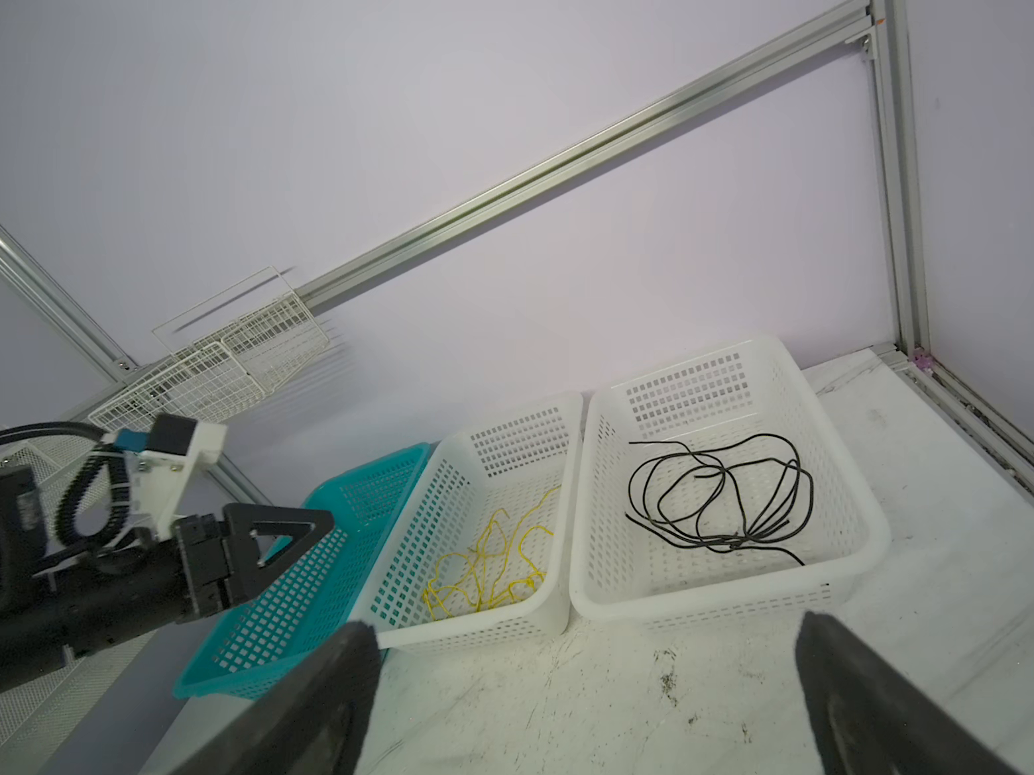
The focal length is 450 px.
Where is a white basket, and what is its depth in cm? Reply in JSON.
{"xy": [733, 393], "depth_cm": 62.8}
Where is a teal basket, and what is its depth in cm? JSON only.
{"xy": [274, 630], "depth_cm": 65.7}
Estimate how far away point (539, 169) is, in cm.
56.3
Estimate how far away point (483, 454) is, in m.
0.754
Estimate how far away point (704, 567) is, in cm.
48.0
